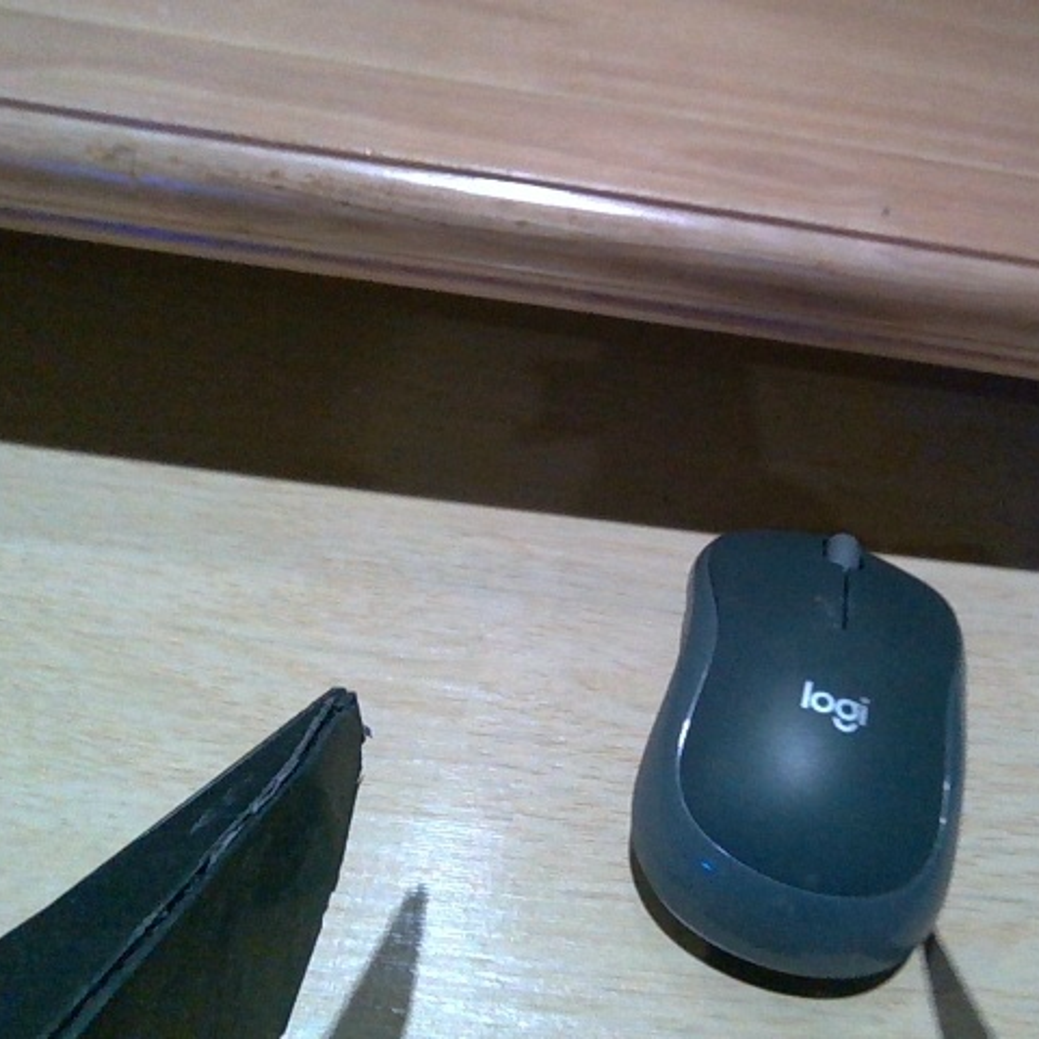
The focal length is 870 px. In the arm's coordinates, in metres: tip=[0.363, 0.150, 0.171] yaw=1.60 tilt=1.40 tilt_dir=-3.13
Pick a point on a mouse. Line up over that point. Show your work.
Mouse: pixel (795, 812)
Spot straight below the gripper: (634, 972)
Offset right in the image ~ 0.021 m
Offset up in the image ~ 0.012 m
Image right, in the arm's axes = (cos(yaw), sin(yaw)) = (cos(1.60), sin(1.60)) = (-0.029, 1.000)
Image up, in the arm's axes = (-sin(yaw), cos(yaw)) = (-1.000, -0.029)
Move = offset right * image right + offset up * image up = 0.021 * (-0.029, 1.000) + 0.012 * (-1.000, -0.029) = (-0.013, 0.021) m
Target = tip + move = (0.363, 0.150) + (-0.013, 0.021) = (0.350, 0.171) m
Length of the move = sqrt((-0.013)**2 + 0.021**2) = 0.025 m
Lined up before the move (within 0.02 m)? 0.025 >= 0.02, so no
